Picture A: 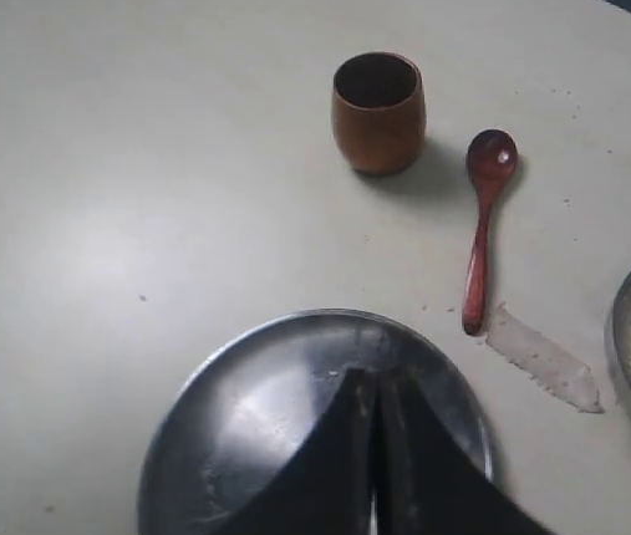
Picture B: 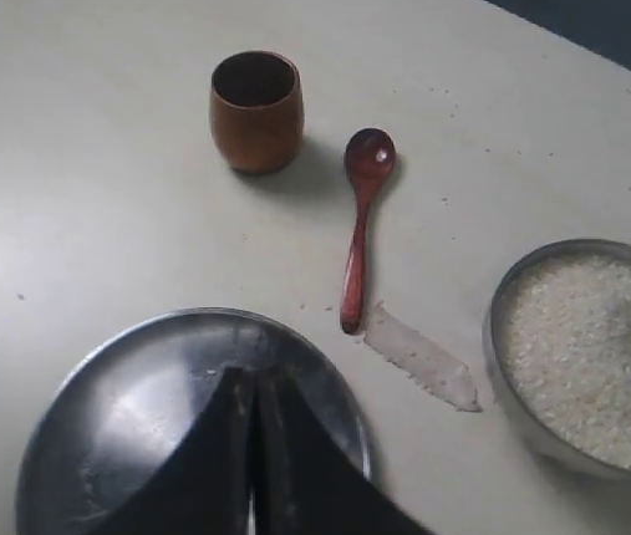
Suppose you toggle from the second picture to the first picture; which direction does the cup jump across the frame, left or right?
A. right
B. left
A

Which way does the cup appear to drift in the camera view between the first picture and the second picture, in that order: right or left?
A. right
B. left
B

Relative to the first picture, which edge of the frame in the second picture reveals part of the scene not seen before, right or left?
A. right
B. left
A

